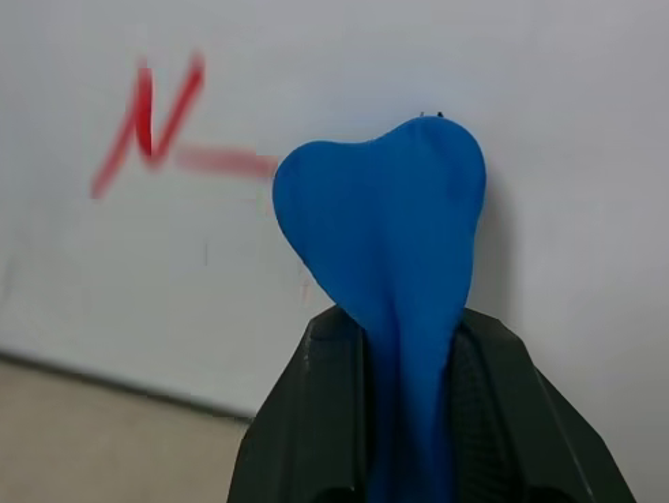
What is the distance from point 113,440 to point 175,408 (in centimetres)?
1.8

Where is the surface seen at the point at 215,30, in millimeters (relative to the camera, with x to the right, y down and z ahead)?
(-21, -39, 95)

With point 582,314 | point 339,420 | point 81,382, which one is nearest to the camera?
point 339,420

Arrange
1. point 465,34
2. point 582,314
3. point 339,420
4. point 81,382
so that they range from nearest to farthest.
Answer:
point 339,420, point 465,34, point 582,314, point 81,382

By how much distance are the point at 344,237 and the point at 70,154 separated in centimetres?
6.3

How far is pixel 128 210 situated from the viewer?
11.7cm

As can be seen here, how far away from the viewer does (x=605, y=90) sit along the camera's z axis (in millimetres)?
92

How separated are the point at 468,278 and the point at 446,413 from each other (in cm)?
2.2

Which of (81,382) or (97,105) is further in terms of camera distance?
(81,382)

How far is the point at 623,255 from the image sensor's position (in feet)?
0.350

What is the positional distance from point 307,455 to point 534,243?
69 mm

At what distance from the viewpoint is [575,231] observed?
0.346ft

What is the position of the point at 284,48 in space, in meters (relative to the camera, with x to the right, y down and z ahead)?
(-0.009, -0.036, 0.095)

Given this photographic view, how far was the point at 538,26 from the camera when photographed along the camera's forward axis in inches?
3.46

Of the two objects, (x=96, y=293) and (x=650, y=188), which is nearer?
(x=650, y=188)

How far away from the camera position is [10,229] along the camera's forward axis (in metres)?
0.122

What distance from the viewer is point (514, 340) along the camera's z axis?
7.7cm

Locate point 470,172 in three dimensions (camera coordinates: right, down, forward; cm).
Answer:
(2.2, -1.3, 8.9)

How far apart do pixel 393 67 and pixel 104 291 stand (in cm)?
8.5

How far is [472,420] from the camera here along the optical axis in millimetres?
72

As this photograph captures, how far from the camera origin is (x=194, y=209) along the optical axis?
11.5 cm

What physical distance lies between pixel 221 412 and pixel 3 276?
2.58 inches
